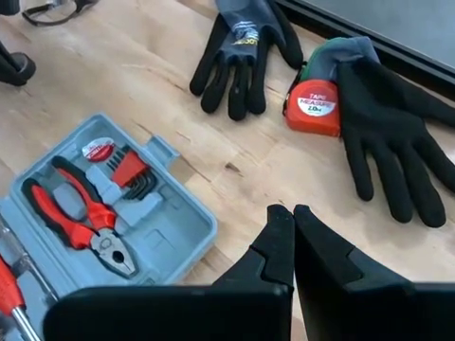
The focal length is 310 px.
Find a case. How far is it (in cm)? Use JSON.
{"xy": [165, 223], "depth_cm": 29.7}
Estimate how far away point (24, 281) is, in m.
0.274
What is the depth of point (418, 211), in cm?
26.9
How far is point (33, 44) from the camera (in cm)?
43.3
